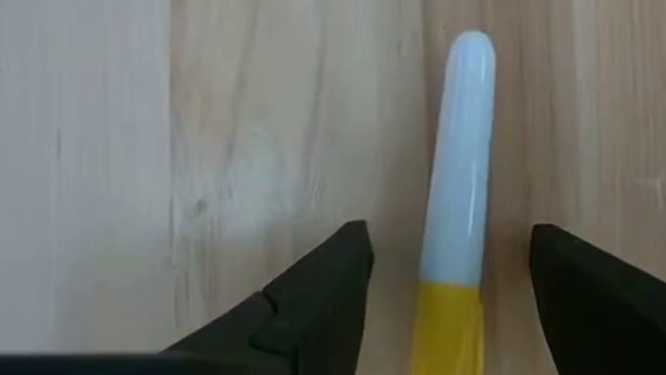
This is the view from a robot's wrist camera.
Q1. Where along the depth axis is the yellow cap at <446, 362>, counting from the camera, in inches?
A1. It's about 3.9 inches away.

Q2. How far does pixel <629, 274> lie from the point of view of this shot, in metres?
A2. Roughly 0.076 metres.

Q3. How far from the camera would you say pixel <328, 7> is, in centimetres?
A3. 10.7 centimetres.

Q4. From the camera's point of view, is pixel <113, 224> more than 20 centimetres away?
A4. No

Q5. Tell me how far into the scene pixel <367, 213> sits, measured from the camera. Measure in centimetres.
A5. It's roughly 10.8 centimetres from the lens.

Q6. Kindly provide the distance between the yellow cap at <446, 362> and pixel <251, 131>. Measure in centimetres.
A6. They're about 6.0 centimetres apart.

